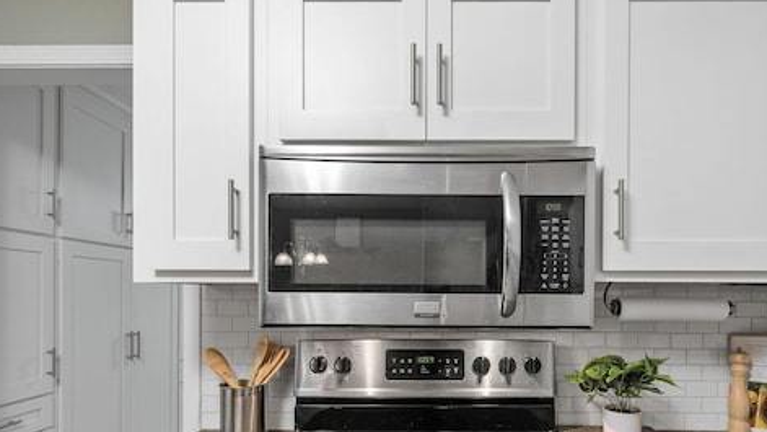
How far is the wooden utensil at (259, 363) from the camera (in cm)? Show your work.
Edge pixels: (268, 337), (249, 384)
Real span ~ 15.0 cm
Apparent span = sqrt((268 - 249)**2 + (384 - 337)**2) = 51 px
Focal length ~ 500 px
Distance = focal length * real span / apparent span = 500 * 15.0 / 51 = 147.1 cm
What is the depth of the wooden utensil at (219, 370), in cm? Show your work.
Edge pixels: (204, 349), (240, 386)
Real span ~ 15.1 cm
Apparent span = sqrt((240 - 204)**2 + (386 - 349)**2) = 52 px
Distance = focal length * real span / apparent span = 500 * 15.1 / 52 = 145.2 cm
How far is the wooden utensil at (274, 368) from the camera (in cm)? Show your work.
Edge pixels: (289, 347), (255, 385)
Real span ~ 14.9 cm
Apparent span = sqrt((289 - 255)**2 + (385 - 347)**2) = 51 px
Distance = focal length * real span / apparent span = 500 * 14.9 / 51 = 146.1 cm
